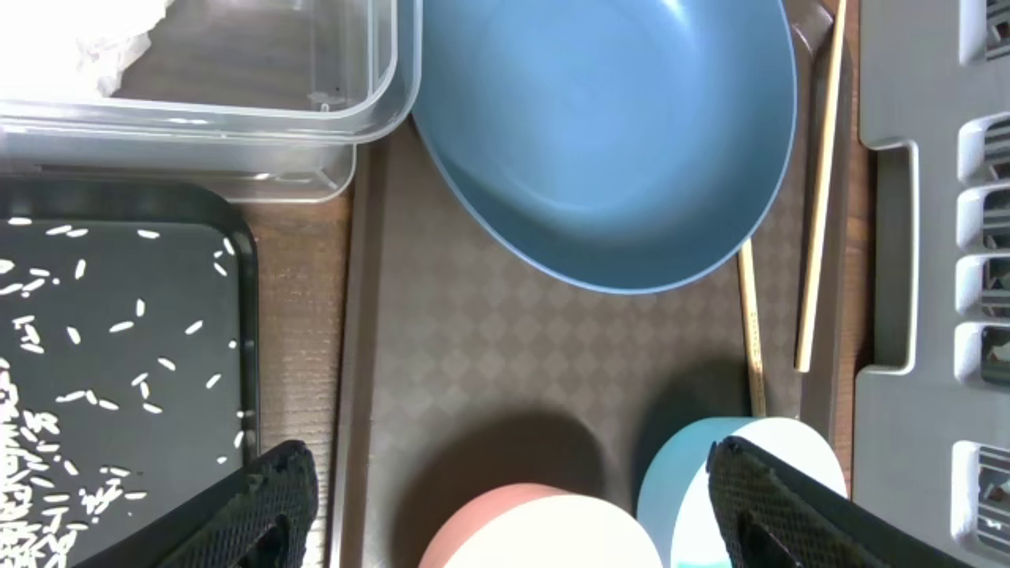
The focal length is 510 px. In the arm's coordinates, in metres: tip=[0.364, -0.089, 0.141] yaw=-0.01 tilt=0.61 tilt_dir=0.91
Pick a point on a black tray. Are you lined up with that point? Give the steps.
Black tray: pixel (166, 444)
Where the gripper would land if lowered vertically: (377, 364)
Offset right in the image: about -0.081 m
Offset up in the image: about -0.029 m
Image right, in the arm's axes = (cos(yaw), sin(yaw)) = (cos(-0.01), sin(-0.01)) = (1.000, -0.010)
Image up, in the arm's axes = (-sin(yaw), cos(yaw)) = (0.010, 1.000)
Move = offset right * image right + offset up * image up = -0.081 * (1.000, -0.010) + (-0.029) * (0.010, 1.000) = (-0.081, -0.028) m
Target = tip + move = (0.364, -0.089) + (-0.081, -0.028) = (0.283, -0.117) m
Distance to move = sqrt((-0.081)^2 + (-0.028)^2) = 0.086 m
Lined up (within 0.02 m)? 0.086 >= 0.02, so no
